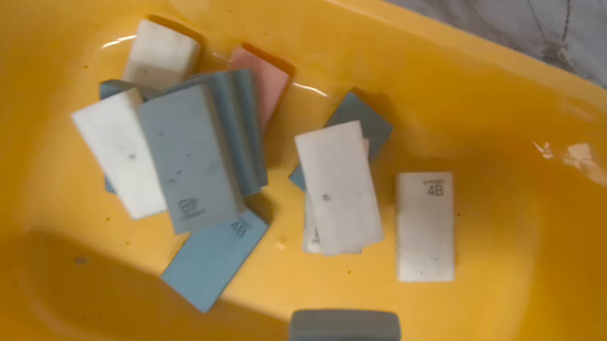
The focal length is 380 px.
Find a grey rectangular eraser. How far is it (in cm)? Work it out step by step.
Position in the image: (178, 118)
Edges: (157, 170), (225, 149)
Apparent span = √((225 - 157)² + (170 - 149)²) = 71 px
Real span ≈ 2.5 cm
Distance from the camera = focal length × real span / apparent span = 380 × 2.5 / 71 = 13.4 cm
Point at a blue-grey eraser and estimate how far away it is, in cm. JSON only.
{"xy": [212, 256], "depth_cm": 15.9}
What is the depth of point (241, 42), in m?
0.16
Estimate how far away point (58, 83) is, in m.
0.16
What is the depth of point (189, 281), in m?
0.16
